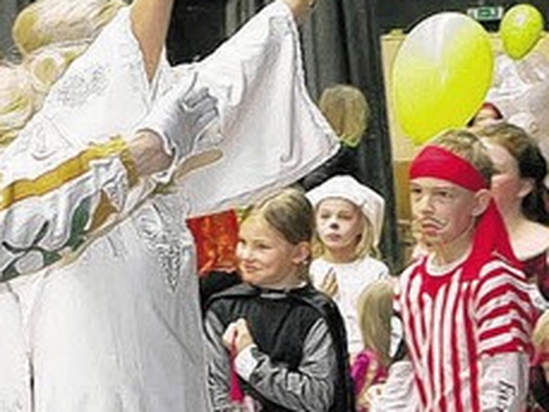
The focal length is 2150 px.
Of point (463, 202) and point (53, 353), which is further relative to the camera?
point (463, 202)

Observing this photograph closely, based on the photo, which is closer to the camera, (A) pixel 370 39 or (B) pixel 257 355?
(B) pixel 257 355

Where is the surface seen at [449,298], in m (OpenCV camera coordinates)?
(0.34, 0.18, 4.13)

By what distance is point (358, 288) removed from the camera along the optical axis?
17.8ft

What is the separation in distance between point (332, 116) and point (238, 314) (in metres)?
3.05

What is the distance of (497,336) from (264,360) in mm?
596

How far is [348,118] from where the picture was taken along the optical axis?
7.61 meters

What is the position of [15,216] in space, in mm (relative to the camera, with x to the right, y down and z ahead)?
(-354, 15, 2927)

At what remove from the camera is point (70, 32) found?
11.9 feet

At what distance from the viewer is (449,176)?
413cm

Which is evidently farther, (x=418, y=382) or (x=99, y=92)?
(x=418, y=382)

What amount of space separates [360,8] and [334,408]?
519cm

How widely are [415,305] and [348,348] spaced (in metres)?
0.82

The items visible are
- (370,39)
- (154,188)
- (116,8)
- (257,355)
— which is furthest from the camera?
(370,39)

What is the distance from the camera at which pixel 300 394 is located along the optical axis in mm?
4445

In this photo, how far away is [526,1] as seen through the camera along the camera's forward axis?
11224mm

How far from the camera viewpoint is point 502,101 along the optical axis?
9822mm

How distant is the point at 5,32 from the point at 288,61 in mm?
6677

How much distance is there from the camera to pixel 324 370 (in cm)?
447

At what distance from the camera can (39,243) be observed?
294 cm

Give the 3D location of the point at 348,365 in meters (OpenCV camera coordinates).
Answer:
(0.16, 0.34, 4.63)

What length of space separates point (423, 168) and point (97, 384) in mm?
999

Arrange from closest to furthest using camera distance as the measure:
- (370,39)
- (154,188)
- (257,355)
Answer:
(154,188), (257,355), (370,39)
